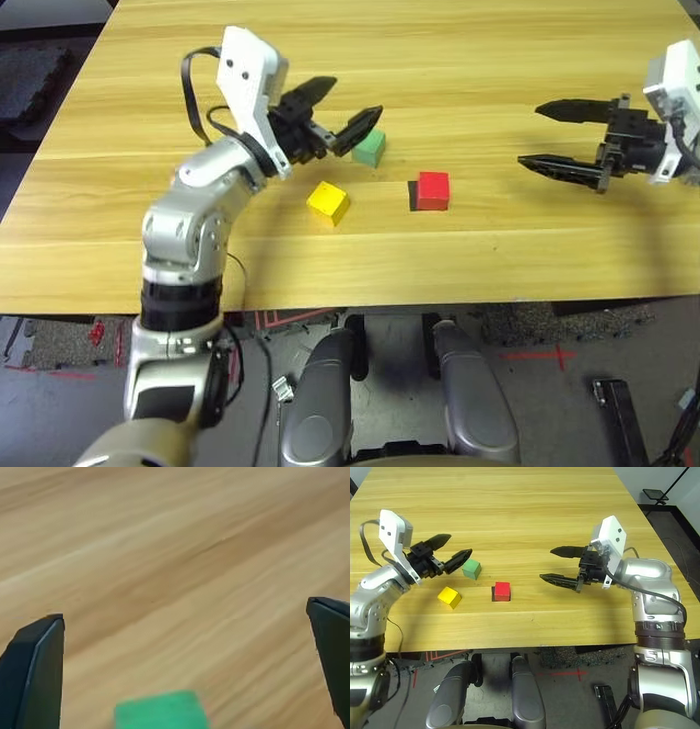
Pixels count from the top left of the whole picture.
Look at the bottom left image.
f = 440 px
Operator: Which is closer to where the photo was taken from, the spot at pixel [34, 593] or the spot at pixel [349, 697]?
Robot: the spot at pixel [349, 697]
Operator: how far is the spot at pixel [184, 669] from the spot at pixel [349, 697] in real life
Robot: 16.4 centimetres
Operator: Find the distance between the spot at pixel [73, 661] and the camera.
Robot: 25.7 centimetres
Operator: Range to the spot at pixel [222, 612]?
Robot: 30.0 centimetres
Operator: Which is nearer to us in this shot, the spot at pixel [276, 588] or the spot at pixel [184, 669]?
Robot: the spot at pixel [184, 669]
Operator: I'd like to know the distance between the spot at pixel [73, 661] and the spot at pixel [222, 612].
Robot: 10.5 centimetres
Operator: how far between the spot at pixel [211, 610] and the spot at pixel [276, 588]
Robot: 5.5 centimetres
